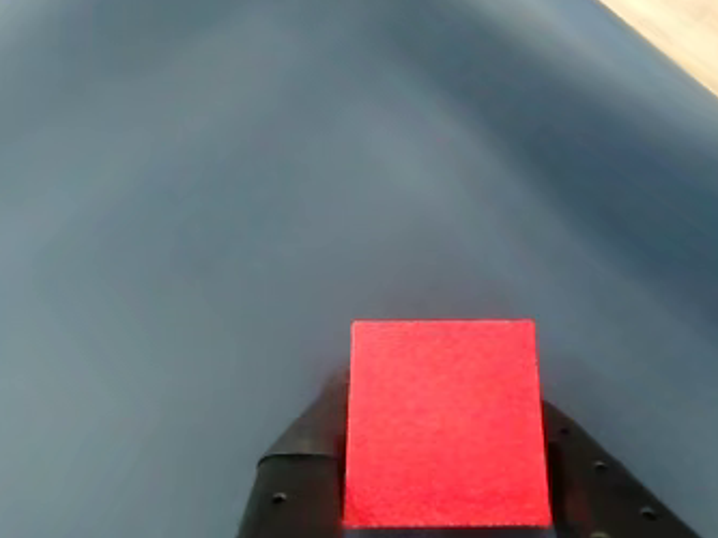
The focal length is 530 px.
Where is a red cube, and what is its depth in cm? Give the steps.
Position in the image: (441, 420)
Opposite edges: (347, 423), (542, 423)
Span in pixels = 542 - 347 = 195 px
Physical span ≈ 4.2 cm
Distance = focal length · physical span / span in pixels = 530 · 4.2 / 195 = 11.4 cm
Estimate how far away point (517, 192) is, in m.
0.168
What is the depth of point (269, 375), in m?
0.147
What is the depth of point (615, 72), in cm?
18.4
